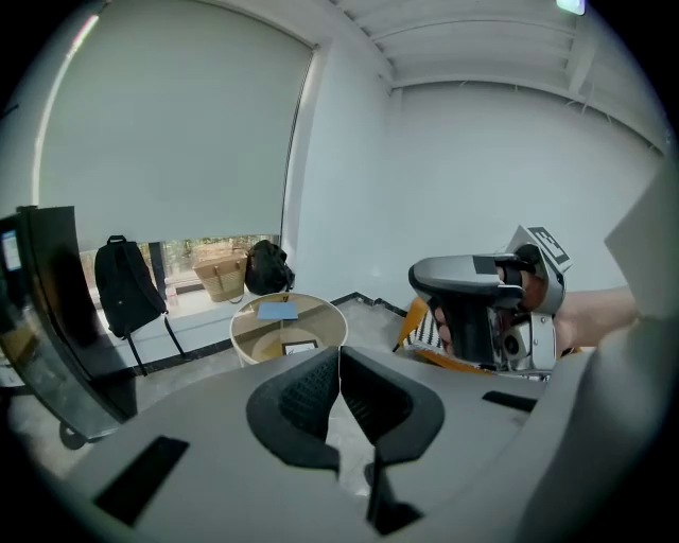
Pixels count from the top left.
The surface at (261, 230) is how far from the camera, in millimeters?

Somewhere near 1195 mm.

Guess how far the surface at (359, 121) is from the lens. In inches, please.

47.5 in.

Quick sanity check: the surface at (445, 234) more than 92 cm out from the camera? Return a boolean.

true

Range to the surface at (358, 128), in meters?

I'd say 1.229 m.

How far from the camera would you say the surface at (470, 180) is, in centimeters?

About 116.7 cm from the camera.

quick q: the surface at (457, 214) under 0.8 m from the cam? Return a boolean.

false

